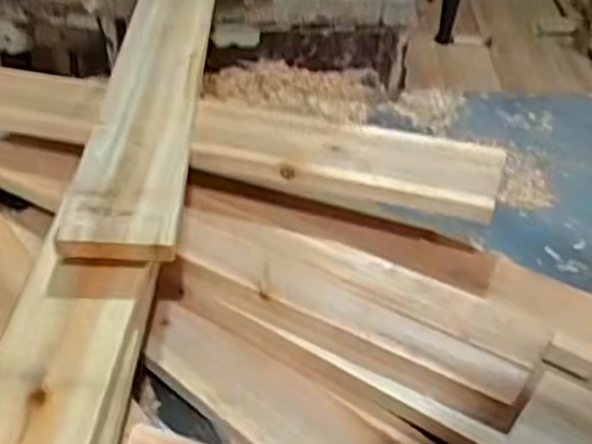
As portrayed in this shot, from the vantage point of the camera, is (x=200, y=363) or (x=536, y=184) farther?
(x=536, y=184)

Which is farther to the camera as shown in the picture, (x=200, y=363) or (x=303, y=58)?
(x=303, y=58)

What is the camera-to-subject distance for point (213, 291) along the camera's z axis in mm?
517

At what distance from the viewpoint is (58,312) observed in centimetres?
44.3

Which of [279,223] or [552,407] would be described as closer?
[552,407]

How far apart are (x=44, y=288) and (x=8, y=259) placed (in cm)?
9.3

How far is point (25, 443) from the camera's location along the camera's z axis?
1.233 ft

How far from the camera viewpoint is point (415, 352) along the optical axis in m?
0.462

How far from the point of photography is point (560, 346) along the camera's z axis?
48.9 centimetres

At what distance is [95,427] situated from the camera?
38.7cm

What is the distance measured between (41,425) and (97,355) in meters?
0.054

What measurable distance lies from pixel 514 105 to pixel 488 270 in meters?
0.363

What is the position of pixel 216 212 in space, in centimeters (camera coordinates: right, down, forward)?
(-6.3, -0.7, 56.6)

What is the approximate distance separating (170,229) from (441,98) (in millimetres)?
485

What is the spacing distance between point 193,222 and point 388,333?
0.172 meters

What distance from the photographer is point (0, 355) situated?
41.7cm

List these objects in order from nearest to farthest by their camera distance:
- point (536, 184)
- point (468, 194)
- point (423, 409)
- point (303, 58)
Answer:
1. point (423, 409)
2. point (468, 194)
3. point (536, 184)
4. point (303, 58)

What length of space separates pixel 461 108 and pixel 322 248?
15.11 inches

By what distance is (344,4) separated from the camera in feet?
2.759

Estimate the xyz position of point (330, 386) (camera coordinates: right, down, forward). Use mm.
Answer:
(20, 105, 467)

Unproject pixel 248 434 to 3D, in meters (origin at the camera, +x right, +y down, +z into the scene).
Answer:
(-0.030, 0.131, 0.442)

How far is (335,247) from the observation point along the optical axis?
0.540 metres

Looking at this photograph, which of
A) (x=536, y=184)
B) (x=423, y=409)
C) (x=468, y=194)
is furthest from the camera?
(x=536, y=184)
